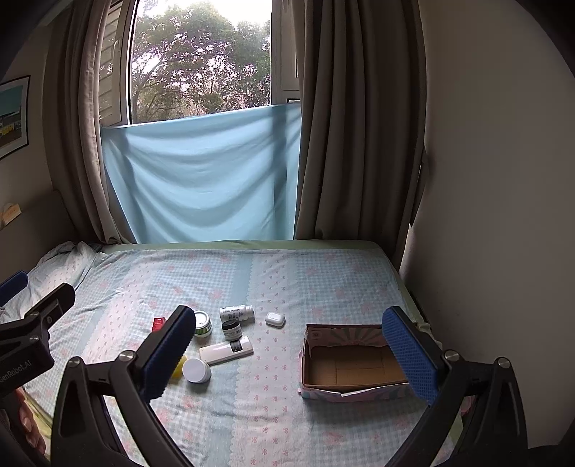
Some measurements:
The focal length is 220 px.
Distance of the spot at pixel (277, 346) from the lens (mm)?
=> It's roughly 602 millimetres from the lens.
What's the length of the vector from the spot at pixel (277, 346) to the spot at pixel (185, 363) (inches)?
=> 10.8 inches or so.
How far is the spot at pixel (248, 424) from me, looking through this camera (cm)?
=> Estimated at 39.9 centimetres.
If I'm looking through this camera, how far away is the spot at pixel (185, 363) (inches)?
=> About 19.4 inches from the camera.
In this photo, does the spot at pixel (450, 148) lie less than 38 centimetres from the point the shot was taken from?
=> no
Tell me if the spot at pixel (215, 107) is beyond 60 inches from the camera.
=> no
